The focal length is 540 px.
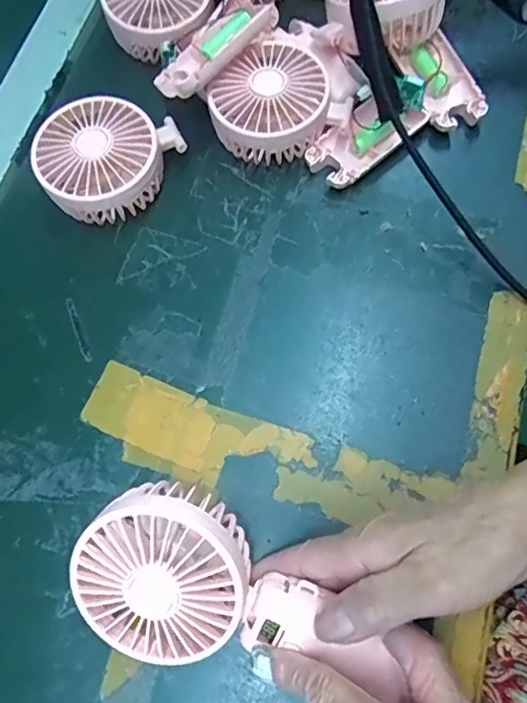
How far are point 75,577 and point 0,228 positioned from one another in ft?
0.866

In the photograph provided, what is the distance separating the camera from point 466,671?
0.291m

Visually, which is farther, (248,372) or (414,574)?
(248,372)

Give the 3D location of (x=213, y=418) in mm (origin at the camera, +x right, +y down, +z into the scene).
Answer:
(-32, 43, 346)

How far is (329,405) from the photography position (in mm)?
346

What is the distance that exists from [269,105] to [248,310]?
0.479 ft

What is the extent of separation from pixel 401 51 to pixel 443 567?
38.0cm

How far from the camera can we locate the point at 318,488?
1.078 feet

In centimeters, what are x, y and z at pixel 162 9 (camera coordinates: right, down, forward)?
(-7.8, -26.6, 41.8)

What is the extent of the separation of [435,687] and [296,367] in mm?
191

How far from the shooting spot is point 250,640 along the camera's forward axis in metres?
0.267

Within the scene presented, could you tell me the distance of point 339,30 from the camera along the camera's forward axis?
1.310 feet

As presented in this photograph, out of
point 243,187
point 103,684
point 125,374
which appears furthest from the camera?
point 243,187

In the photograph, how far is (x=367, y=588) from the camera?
0.235 metres

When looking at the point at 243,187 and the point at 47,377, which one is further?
the point at 243,187

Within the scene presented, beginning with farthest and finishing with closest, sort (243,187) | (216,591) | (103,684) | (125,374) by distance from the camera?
1. (243,187)
2. (125,374)
3. (103,684)
4. (216,591)

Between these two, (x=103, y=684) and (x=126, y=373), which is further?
(x=126, y=373)

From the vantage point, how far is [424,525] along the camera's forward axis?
0.238m

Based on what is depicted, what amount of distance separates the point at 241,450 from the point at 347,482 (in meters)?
0.068

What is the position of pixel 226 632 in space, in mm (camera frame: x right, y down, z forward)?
(-18, 136, 260)

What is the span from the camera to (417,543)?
233 mm

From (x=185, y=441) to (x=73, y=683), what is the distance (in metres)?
0.145

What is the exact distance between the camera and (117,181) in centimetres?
36.5
